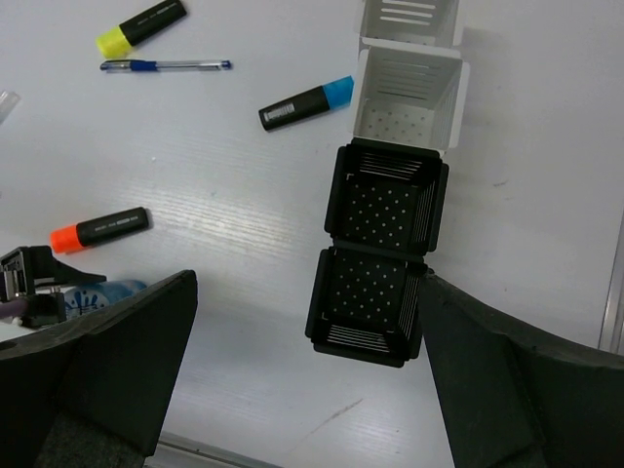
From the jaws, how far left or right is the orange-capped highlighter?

Left: 228 millimeters

